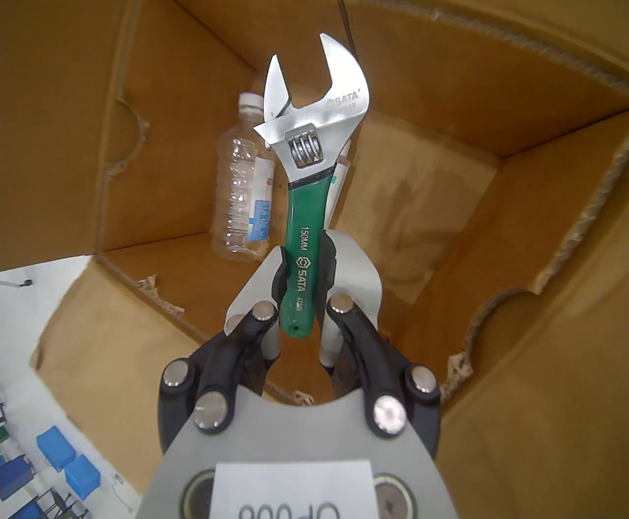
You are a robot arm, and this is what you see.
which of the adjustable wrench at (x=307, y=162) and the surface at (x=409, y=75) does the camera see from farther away surface at (x=409, y=75)
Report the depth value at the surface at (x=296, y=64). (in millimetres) 216
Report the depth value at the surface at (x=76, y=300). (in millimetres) 198
